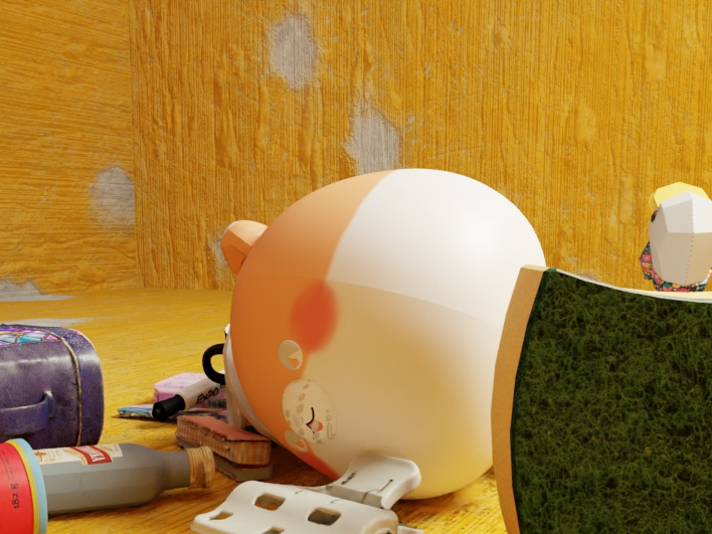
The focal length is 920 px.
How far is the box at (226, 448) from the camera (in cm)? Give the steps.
Edges: (175, 430), (272, 469)
Actual size ≈ 10.0 cm
Size in pixels = sqrt((272 - 175)^2 + (469 - 430)^2) = 105 px
Distance from the camera = focal length * actual size / size in pixels = 920 * 10.0 / 105 = 87.6 cm
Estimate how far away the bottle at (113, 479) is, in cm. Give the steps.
Edges: (43, 482), (214, 462)
Actual size ≈ 13.8 cm
Size in pixels = sqrt((214 - 43)^2 + (482 - 462)^2) = 172 px
Distance from the camera = focal length * actual size / size in pixels = 920 * 13.8 / 172 = 73.8 cm
